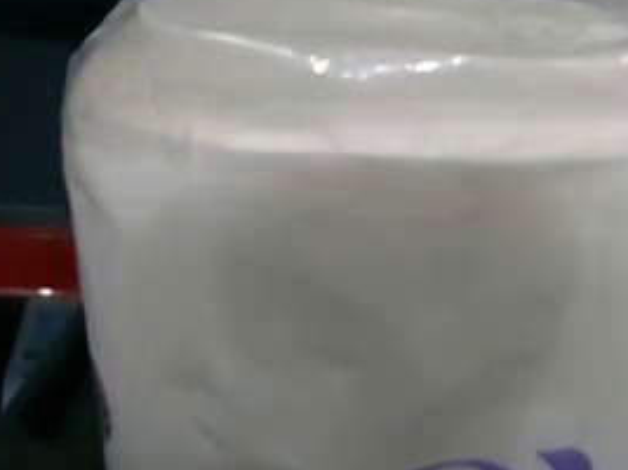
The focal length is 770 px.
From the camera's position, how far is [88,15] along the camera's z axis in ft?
1.577

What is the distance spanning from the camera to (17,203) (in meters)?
0.385

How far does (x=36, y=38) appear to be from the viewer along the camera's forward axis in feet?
1.509

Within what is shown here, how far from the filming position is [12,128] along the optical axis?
1.361 feet

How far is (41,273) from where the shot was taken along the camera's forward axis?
0.386 meters

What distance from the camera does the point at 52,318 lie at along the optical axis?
0.728 m
